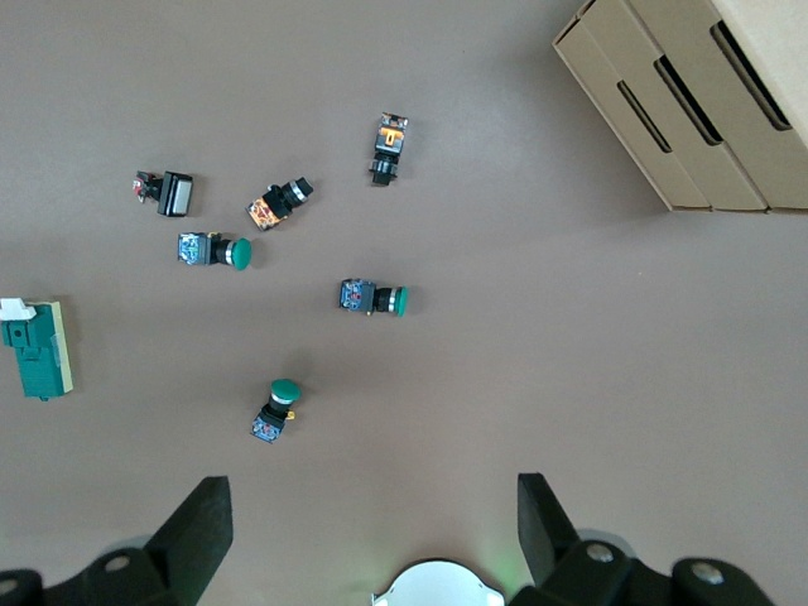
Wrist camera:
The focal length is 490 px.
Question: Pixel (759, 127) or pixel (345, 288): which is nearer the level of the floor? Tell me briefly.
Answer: The one that's lower is pixel (345, 288).

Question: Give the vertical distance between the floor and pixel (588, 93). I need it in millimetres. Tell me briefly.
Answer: Pixel (588, 93) is 0 millimeters above the floor.

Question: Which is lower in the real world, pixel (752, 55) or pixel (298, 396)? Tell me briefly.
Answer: Of pixel (752, 55) and pixel (298, 396), pixel (298, 396) is lower.

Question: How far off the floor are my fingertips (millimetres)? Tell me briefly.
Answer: The tool tip's height over the floor is 454 millimeters.

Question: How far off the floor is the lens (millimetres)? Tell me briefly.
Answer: The camera is 601 millimeters above the floor.

